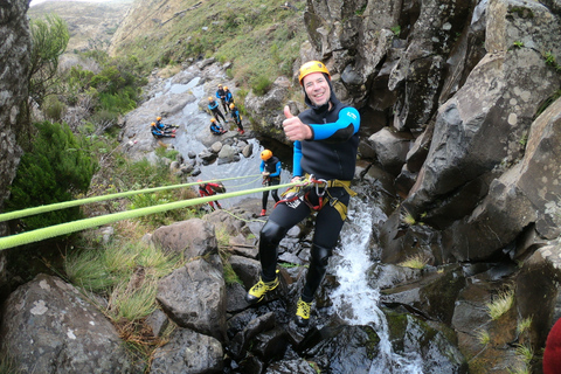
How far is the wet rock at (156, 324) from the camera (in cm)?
299.2
